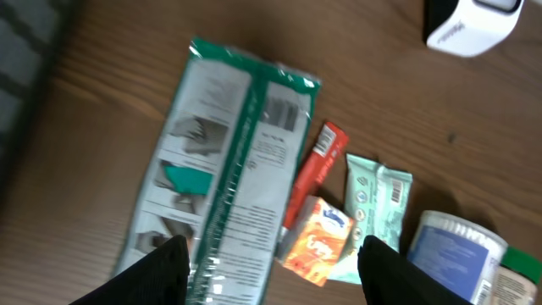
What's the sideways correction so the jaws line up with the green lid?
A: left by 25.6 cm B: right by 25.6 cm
B
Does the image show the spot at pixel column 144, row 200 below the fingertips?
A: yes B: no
B
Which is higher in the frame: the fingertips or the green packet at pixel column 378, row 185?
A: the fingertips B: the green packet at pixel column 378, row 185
B
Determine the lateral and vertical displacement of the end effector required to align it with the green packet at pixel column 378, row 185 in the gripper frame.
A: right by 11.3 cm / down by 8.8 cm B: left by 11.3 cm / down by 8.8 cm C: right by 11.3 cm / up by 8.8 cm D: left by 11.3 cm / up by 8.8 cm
A
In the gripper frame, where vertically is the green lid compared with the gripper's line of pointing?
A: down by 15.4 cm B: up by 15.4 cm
A
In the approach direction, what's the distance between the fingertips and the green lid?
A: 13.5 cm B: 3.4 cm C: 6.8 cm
A
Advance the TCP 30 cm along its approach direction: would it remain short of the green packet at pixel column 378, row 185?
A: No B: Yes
A
